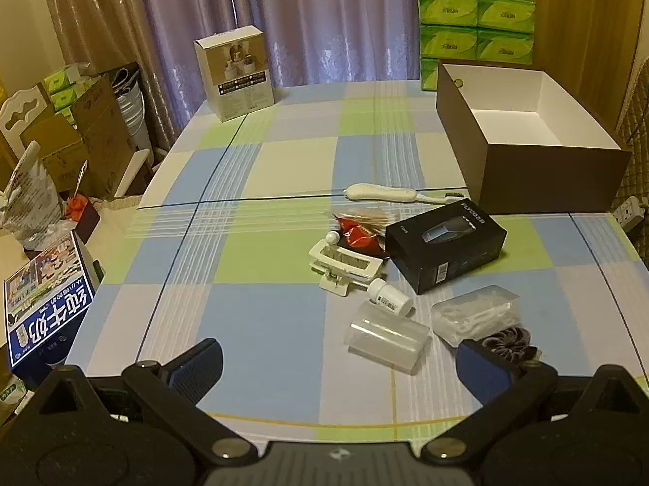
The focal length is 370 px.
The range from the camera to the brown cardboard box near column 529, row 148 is 0.415 m.
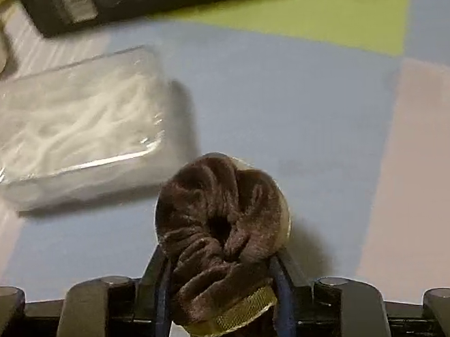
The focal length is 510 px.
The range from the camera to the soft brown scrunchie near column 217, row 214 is 0.137 m.
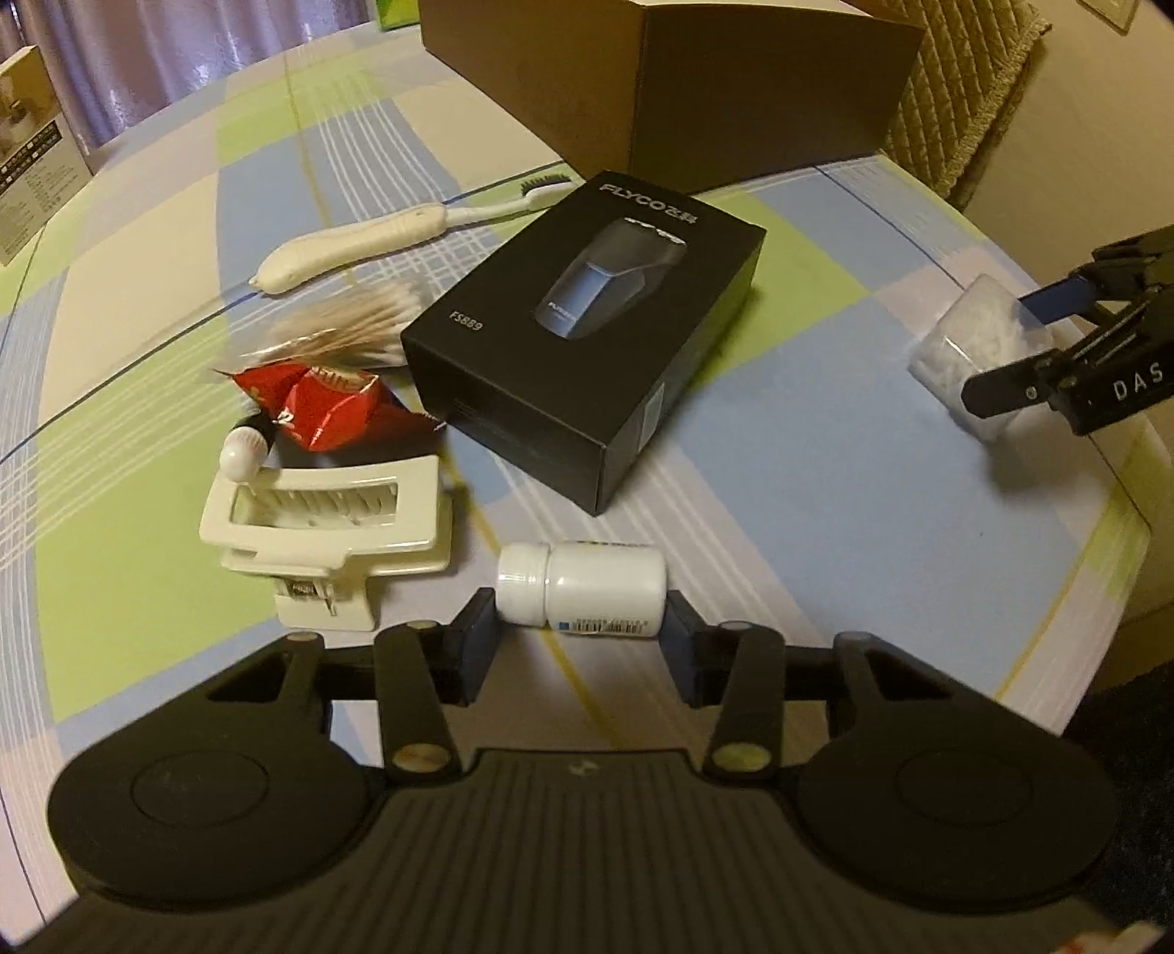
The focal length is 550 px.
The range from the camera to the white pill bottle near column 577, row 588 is 0.142 m.
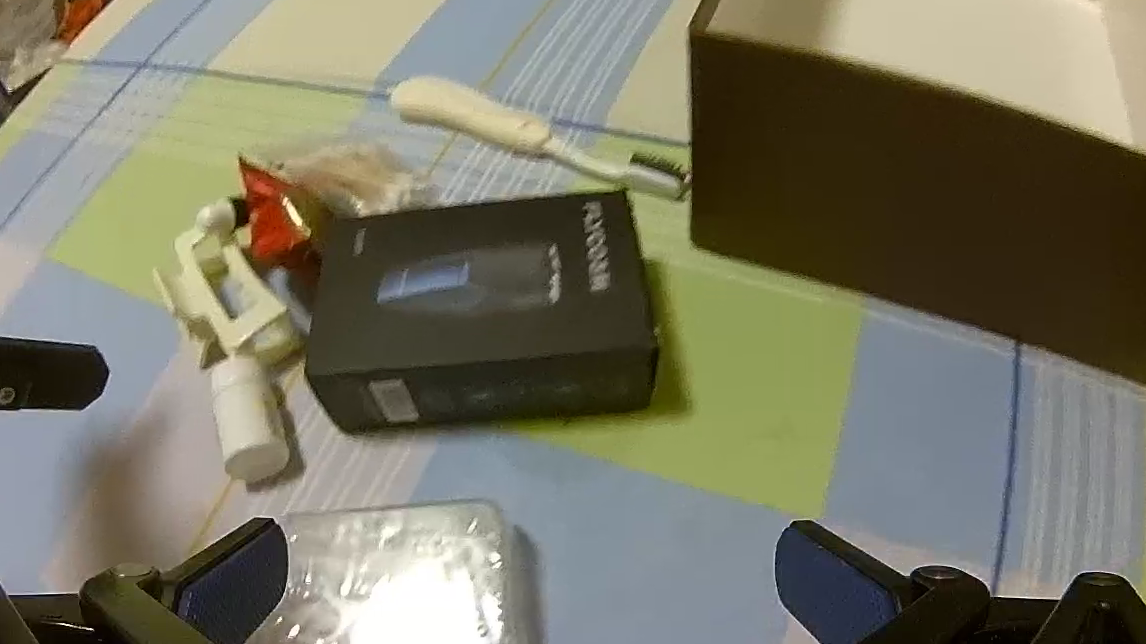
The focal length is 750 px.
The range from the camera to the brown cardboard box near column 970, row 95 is 0.201 m.
